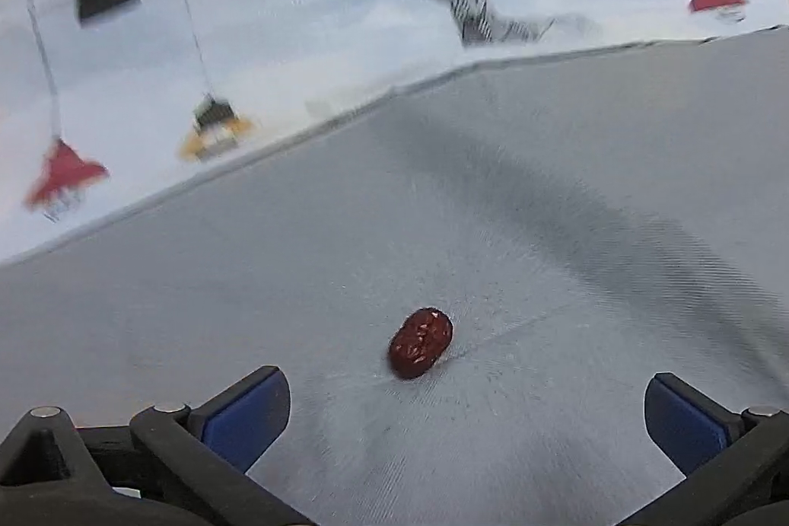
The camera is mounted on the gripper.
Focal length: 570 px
- Give your best guess for how wide the small dark date is.
- About 2.0 centimeters.
- How long is the small dark date, as best you can tell?
- About 3.2 centimeters.
- How far away does the small dark date sit from the point where this was shot?
- About 23.5 centimeters.
